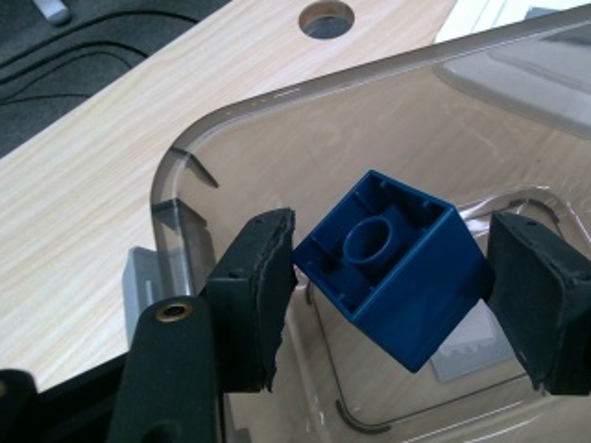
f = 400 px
1. In comparison with the blue block at (390,264), is the bin at (183,167) positioned left or right in the photo? Return JSON.
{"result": "left"}
2. If the gripper picked up the blue block at (390,264), would it bring it closer to the camera or farther from the camera to place it at the bin at (183,167)? Return JSON.
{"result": "farther"}
3. In terms of width, is the blue block at (390,264) larger than 3 cm? Return JSON.
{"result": true}
4. Tell me whether the blue block at (390,264) needs to go down or up in the image to reach the bin at (183,167). Return JSON.
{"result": "up"}
